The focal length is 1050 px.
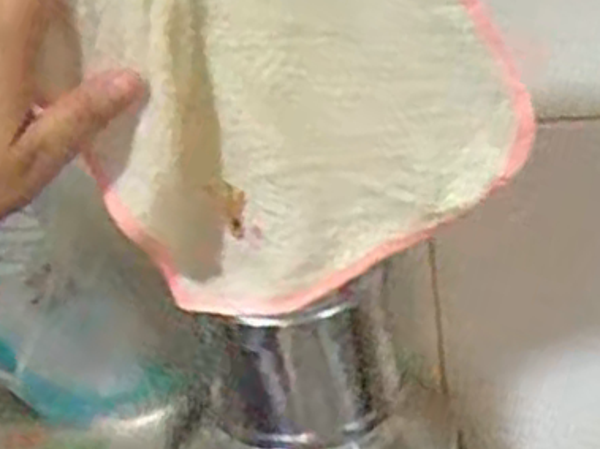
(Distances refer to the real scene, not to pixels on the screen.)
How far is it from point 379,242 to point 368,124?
0.055 metres

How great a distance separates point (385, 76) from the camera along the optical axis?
0.433 meters

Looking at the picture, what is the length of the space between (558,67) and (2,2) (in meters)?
0.275

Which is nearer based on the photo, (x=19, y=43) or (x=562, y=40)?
(x=19, y=43)

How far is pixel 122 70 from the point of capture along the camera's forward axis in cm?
44.2

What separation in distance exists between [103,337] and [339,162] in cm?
17.2

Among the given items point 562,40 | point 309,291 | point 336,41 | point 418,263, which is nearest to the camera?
point 336,41

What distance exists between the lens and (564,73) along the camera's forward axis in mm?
538

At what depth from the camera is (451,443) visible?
568 millimetres

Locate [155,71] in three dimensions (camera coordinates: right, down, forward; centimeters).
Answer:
(-6.0, -6.4, 43.9)

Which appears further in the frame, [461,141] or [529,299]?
[529,299]

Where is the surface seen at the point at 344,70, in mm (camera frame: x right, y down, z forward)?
(18, -64, 436)

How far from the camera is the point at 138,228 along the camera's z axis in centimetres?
47.2

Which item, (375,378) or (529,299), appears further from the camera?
(529,299)

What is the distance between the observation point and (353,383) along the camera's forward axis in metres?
0.523

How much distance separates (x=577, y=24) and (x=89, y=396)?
0.309m

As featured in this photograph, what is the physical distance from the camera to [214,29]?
1.431 feet

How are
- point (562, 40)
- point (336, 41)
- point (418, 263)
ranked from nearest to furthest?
point (336, 41) → point (562, 40) → point (418, 263)

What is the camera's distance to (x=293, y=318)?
19.00 inches

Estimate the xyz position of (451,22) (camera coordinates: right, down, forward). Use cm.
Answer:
(6.0, -8.0, 41.2)

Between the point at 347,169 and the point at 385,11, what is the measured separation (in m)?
0.073

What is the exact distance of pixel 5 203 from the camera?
1.458 ft

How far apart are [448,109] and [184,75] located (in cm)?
11.3
